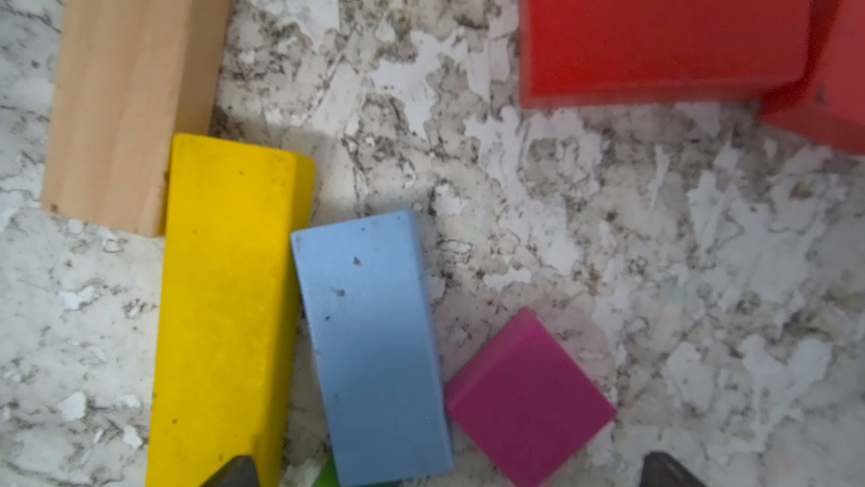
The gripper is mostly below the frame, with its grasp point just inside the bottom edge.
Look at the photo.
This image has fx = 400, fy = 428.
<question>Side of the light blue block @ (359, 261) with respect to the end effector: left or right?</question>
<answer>left</answer>
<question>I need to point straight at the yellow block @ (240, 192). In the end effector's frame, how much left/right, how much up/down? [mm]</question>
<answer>47 to the left, then 58 up</answer>
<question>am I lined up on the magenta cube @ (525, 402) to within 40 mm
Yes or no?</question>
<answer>Yes</answer>
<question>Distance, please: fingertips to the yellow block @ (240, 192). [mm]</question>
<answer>79</answer>
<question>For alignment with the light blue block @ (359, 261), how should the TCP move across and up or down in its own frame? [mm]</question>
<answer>19 to the left, then 44 up</answer>
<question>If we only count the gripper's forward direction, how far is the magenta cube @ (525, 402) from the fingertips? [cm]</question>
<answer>0.8</answer>
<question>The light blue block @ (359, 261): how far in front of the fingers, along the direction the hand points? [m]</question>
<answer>0.020</answer>
